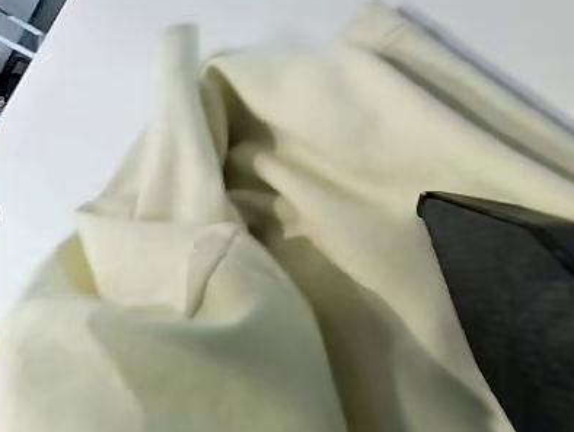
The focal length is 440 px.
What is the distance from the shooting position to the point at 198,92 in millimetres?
122

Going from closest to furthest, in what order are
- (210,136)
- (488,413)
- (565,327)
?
(565,327), (488,413), (210,136)

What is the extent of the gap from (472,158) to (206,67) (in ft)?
0.25

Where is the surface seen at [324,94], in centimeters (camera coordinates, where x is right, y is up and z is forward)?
(1.1, 3.6, 13.2)

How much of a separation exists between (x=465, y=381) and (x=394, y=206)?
0.04 meters

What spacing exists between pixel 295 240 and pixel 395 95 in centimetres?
4.5

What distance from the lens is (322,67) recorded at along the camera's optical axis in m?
0.14

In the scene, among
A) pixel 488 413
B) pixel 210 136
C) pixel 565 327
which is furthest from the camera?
pixel 210 136

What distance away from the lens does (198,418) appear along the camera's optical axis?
6.6 cm

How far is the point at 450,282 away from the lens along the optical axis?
88 millimetres

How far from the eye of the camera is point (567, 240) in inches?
2.55

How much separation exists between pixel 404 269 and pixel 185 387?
2.09 inches

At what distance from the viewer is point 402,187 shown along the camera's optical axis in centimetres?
11.0

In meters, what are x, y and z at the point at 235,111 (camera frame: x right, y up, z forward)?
(-0.016, 0.032, 0.132)

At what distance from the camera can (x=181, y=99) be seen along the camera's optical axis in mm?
119

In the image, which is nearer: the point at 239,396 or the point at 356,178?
the point at 239,396

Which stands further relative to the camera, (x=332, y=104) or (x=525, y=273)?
(x=332, y=104)

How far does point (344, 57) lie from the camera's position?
0.437ft

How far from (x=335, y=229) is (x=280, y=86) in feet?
0.18

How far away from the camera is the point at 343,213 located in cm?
11.7

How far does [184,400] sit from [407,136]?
7.9 centimetres

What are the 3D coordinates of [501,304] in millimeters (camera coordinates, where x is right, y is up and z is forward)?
(33, -13, 73)
